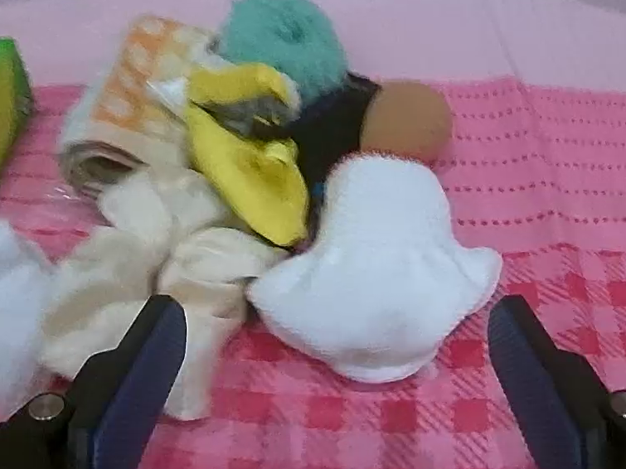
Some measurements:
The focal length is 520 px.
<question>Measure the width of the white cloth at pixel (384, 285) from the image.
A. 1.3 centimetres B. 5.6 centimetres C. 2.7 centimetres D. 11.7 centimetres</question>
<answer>B</answer>
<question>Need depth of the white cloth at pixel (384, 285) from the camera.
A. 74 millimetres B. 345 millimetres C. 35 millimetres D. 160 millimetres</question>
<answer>D</answer>
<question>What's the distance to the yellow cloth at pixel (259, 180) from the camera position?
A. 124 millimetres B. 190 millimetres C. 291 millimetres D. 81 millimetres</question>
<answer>B</answer>
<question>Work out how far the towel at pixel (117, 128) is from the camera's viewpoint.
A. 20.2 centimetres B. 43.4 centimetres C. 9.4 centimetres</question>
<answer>A</answer>
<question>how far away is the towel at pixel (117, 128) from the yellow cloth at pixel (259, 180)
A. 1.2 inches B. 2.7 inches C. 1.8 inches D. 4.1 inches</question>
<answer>B</answer>
